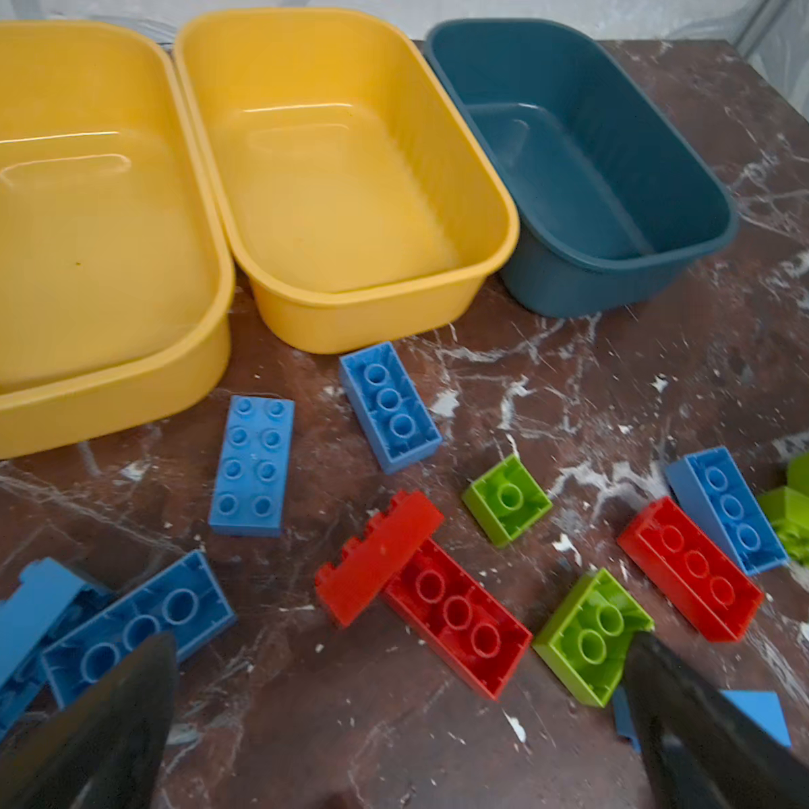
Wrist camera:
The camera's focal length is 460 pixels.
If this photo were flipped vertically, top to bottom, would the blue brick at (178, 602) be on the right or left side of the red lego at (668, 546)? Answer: Left
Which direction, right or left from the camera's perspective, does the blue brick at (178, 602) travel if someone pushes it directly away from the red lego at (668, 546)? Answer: Left
